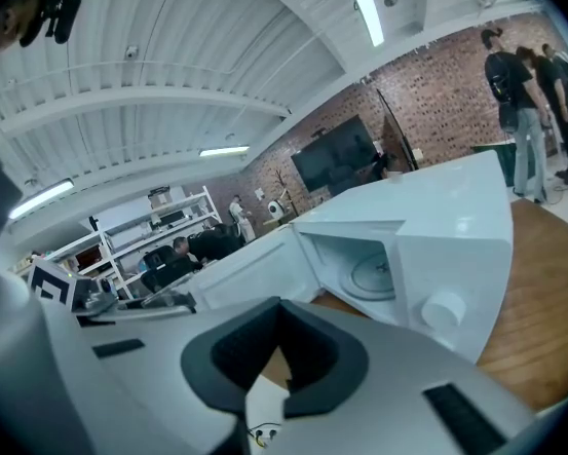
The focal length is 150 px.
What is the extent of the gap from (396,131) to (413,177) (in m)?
2.80

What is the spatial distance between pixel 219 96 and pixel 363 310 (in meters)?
2.69

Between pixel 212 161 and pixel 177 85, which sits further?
pixel 212 161

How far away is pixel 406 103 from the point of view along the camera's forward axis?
1.71 meters

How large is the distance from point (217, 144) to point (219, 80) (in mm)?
1743

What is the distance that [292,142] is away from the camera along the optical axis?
10.502 feet

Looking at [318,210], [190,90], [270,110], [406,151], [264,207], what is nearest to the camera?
[318,210]

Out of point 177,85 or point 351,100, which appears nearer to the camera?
point 177,85

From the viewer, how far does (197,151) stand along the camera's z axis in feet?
9.46

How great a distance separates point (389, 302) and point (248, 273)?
13.10 inches

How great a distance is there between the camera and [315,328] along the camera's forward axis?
0.07m

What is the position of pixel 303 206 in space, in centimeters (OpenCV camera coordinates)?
(46.4, -48.4, 361.4)

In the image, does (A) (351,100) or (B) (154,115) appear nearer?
(B) (154,115)

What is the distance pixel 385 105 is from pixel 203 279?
207.3 cm

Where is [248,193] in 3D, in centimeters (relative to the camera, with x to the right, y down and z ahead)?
(-109.7, -103.0, 455.6)

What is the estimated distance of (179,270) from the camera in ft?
4.13

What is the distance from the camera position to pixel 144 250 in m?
2.02

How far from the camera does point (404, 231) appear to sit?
121mm

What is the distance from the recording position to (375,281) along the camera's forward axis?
33.4 cm

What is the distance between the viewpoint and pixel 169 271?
3.925 ft

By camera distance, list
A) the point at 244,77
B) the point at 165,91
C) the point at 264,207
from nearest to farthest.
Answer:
the point at 165,91
the point at 244,77
the point at 264,207

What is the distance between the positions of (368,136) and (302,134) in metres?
1.65

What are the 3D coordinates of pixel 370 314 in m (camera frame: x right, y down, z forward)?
(0.183, 0.188, 0.286)
